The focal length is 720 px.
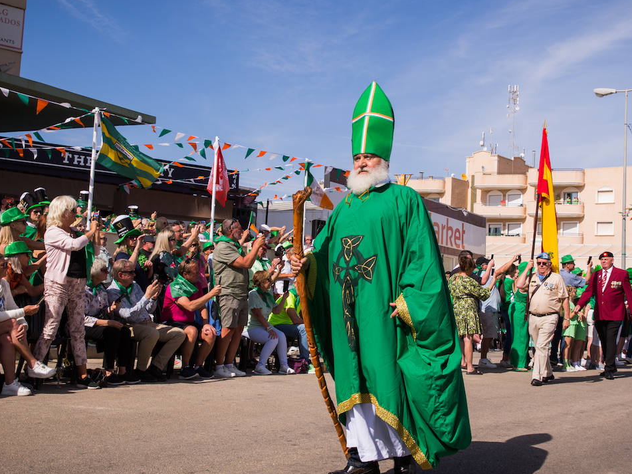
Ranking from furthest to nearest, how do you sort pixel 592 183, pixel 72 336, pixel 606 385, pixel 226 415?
pixel 592 183 > pixel 606 385 > pixel 72 336 > pixel 226 415

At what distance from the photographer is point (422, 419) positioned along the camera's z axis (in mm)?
4160

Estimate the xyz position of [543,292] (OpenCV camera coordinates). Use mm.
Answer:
(3315, 805, 10365)

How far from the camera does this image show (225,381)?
29.7 ft

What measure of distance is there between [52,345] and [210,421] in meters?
3.76

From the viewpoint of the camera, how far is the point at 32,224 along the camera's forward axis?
996 cm

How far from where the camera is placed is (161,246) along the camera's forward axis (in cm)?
1032

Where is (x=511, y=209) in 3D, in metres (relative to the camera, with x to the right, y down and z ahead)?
(18.44, -2.64, 67.28)

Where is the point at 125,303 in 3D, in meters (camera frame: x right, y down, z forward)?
(-2.19, 0.77, 8.53)

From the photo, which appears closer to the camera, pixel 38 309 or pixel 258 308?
pixel 38 309

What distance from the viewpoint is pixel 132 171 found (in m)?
15.9

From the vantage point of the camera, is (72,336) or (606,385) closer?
(72,336)

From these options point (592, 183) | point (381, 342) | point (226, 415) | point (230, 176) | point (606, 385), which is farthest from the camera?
point (592, 183)

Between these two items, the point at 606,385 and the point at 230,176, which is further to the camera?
the point at 230,176

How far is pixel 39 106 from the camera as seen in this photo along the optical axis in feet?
50.6

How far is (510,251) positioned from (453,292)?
52.4 meters

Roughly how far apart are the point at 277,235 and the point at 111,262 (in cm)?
251

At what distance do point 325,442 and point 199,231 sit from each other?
546cm

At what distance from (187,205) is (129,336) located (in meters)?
22.9

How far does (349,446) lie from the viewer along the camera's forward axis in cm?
432

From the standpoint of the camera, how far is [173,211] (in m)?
30.6

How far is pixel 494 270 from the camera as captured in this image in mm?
12747

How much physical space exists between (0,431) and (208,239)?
1178 cm
